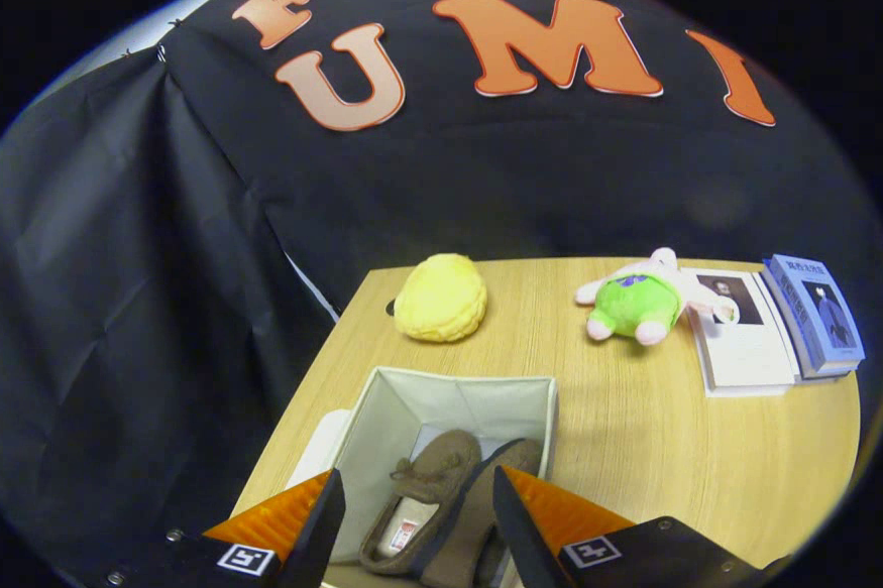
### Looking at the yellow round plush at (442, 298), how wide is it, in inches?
Roughly 5.8 in.

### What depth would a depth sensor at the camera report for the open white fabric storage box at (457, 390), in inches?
12.3 in or so.

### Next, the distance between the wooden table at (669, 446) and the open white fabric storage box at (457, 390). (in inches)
My estimate is 11.0 in.

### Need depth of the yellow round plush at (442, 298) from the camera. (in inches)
It's about 19.1 in away.

